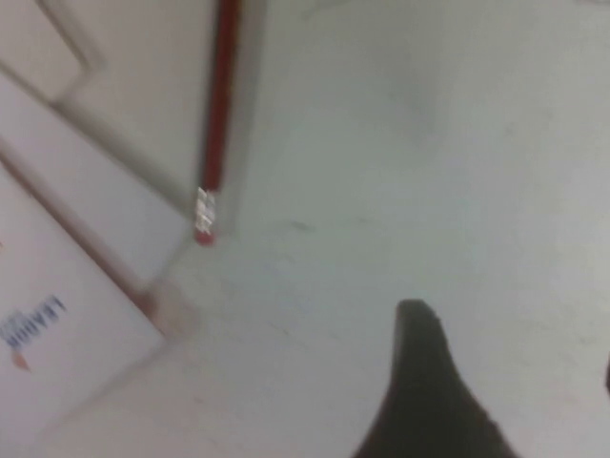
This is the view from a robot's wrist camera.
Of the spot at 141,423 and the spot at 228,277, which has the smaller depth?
The spot at 228,277
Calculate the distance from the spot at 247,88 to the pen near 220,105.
1.0 cm
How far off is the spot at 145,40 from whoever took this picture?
19.0 cm
